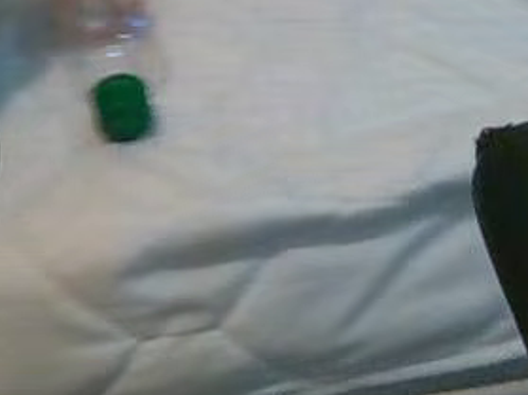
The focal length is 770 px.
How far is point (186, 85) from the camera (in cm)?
41.7
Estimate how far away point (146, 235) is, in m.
0.352
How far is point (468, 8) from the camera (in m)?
0.429
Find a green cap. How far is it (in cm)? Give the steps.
Position in the image: (122, 97)
Endpoints: (115, 74), (129, 140)
Size in the image = sqrt((129 - 115)^2 + (140 - 74)^2) = 67 px
Physical size: about 3.4 cm
Depth = focal length * physical size / size in the image = 770 * 3.4 / 67 = 39.1 cm
